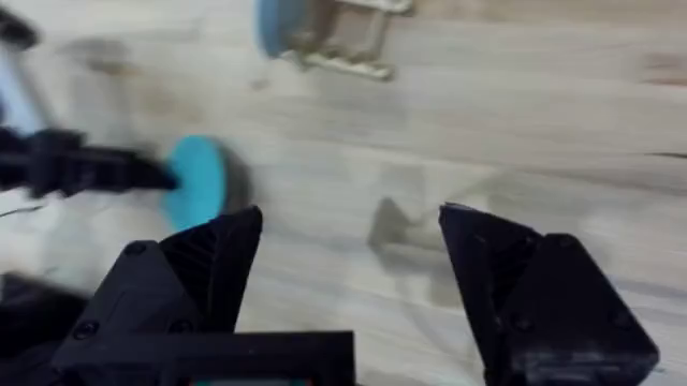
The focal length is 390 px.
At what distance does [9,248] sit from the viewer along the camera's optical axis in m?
0.541

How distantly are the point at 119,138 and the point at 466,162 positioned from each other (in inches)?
16.21

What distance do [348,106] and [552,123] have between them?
0.192 metres

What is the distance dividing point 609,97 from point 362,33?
23.4 cm

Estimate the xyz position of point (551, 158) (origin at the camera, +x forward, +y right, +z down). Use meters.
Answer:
(0.353, 0.182, -0.026)

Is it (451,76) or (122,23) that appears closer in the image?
(451,76)

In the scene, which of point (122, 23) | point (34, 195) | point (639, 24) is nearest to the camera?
point (639, 24)

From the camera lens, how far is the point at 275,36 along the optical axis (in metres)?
0.343

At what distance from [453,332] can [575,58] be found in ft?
0.903

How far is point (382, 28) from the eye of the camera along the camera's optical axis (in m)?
0.392

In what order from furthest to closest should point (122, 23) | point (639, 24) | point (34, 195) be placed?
point (122, 23) > point (34, 195) > point (639, 24)

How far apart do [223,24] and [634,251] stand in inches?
18.38

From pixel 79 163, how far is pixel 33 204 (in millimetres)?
228

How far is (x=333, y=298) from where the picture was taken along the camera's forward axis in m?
0.410

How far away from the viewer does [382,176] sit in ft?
1.296

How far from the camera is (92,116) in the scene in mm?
496

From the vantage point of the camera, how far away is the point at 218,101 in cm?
44.7

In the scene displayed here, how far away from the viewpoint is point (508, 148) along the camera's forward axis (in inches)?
14.28

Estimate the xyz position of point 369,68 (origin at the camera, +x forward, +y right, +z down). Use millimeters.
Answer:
(385, 21, -117)

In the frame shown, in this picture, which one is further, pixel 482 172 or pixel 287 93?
pixel 287 93

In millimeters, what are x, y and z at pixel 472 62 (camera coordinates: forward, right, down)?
(372, 118, -118)

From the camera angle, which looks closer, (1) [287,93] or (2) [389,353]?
(2) [389,353]

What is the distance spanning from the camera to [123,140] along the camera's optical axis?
0.483 m
